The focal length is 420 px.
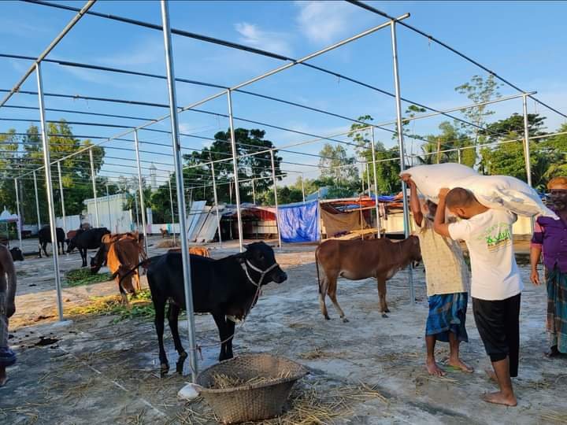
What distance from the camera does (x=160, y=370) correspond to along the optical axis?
179 inches

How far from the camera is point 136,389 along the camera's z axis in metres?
4.11

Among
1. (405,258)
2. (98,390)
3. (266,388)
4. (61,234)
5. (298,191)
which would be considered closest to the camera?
(266,388)

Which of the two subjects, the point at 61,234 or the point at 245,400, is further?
the point at 61,234

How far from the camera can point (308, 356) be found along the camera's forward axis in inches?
185

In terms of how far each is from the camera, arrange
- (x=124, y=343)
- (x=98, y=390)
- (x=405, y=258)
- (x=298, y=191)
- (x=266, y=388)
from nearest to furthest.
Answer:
(x=266, y=388)
(x=98, y=390)
(x=124, y=343)
(x=405, y=258)
(x=298, y=191)

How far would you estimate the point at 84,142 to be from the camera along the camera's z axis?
4716cm

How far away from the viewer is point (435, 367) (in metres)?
3.99

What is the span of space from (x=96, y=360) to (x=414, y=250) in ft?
16.1

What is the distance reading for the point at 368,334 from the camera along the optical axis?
5.46 m

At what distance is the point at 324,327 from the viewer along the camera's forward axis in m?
5.90

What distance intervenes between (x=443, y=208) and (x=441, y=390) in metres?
1.60

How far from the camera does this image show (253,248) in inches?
177

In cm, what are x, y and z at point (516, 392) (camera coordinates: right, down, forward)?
(198, 153, 354)

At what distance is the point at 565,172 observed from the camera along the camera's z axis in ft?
68.8

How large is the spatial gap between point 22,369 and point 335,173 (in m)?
38.0

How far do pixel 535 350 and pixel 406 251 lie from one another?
8.45ft

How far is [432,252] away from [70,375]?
13.6 feet

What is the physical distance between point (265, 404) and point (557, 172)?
78.1 feet

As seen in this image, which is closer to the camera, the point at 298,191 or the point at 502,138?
the point at 502,138

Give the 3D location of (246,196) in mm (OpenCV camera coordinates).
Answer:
(-3165, -1366, 35156)

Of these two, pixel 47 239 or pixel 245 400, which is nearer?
pixel 245 400

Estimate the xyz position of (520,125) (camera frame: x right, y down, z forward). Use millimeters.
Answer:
(17483, -6407, 30594)
